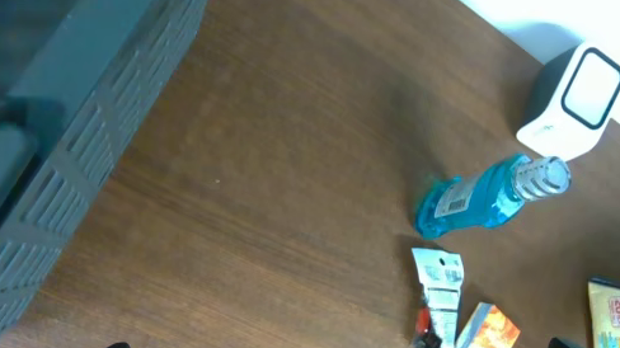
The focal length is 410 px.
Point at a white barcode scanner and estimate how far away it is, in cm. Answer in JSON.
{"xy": [579, 79], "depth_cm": 49.7}
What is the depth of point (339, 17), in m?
0.473
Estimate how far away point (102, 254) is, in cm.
35.0
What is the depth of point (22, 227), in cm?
18.2
